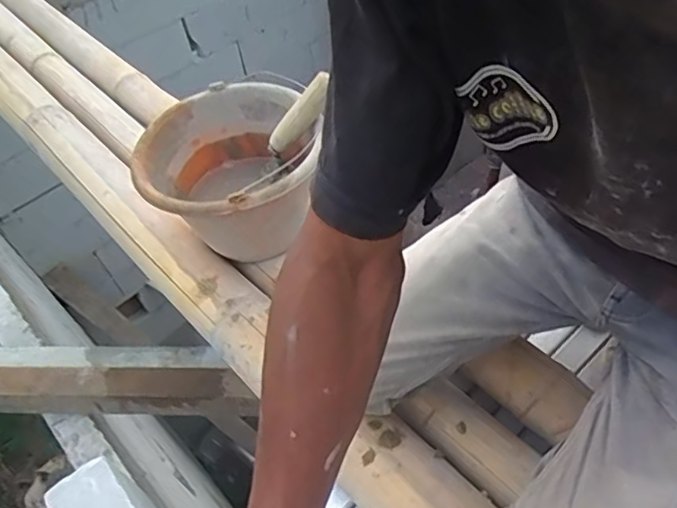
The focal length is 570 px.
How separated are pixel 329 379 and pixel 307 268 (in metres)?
0.068

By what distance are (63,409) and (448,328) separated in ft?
2.198

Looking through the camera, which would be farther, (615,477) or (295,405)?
(615,477)

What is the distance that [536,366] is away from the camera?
0.686m

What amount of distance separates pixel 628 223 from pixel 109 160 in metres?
0.910

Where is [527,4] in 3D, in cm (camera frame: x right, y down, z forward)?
(8.3, -10.9, 24.8)

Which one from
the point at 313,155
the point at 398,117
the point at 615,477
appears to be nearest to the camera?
the point at 398,117

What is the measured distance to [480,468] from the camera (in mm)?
646

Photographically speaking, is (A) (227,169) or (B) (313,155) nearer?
(B) (313,155)

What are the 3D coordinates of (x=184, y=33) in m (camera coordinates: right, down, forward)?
(-0.697, -0.998, 2.602)

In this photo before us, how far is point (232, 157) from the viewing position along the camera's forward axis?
0.903m

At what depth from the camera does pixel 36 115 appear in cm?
112.0

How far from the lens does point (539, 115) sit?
30.9 cm

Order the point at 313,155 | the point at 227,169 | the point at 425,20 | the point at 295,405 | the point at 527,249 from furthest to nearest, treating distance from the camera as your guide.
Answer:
the point at 227,169
the point at 313,155
the point at 527,249
the point at 295,405
the point at 425,20

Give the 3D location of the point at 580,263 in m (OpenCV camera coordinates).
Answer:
(0.223, 0.009, 0.519)

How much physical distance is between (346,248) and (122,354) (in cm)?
71.7

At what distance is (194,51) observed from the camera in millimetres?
2694

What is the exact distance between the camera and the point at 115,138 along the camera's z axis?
1.115 m

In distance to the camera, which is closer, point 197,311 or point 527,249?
point 527,249

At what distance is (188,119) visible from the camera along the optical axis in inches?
33.09

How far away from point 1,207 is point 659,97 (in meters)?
2.512

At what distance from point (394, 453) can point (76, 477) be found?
14.65 inches

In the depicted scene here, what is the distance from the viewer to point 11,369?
0.931 meters
